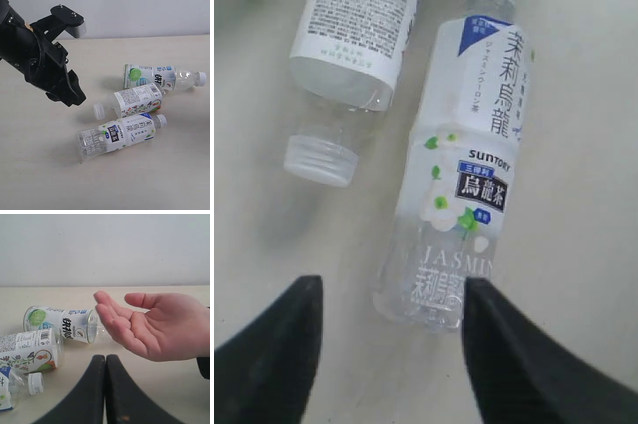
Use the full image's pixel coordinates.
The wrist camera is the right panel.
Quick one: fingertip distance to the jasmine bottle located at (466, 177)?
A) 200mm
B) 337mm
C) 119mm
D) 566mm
C
